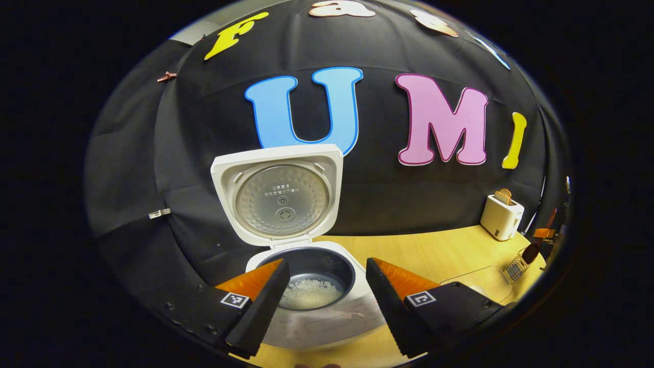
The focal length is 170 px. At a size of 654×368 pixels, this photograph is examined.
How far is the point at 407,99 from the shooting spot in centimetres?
34.0

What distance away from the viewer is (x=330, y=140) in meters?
0.42

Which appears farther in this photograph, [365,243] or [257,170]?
[365,243]

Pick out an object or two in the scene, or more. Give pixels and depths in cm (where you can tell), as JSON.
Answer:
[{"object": "wooden table", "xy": [424, 250], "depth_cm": 49.1}, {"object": "dark inner pot", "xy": [311, 293], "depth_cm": 31.9}, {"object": "white toaster", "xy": [501, 217]}, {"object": "wire chopstick holder", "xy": [516, 267]}, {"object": "white rice cooker", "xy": [317, 316]}, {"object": "wooden spoon", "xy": [531, 253]}]

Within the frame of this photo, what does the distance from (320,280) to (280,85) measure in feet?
1.99

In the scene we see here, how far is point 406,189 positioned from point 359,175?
0.16 metres

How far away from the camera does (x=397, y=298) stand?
69 millimetres

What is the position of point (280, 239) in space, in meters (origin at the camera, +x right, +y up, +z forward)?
(-0.114, -0.145, 0.372)

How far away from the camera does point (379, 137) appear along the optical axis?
0.41 meters

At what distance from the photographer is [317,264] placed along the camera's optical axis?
0.38 m

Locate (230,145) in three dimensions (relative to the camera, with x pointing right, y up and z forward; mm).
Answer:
(-319, 157, 459)

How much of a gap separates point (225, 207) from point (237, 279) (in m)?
0.21

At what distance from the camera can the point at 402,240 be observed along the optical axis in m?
0.57

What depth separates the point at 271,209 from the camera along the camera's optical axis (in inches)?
12.72

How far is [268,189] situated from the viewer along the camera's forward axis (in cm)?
29.7

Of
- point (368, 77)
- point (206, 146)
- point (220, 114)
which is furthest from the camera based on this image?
point (206, 146)

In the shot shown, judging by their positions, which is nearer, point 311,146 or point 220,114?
point 311,146

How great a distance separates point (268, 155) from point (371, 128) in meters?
0.28
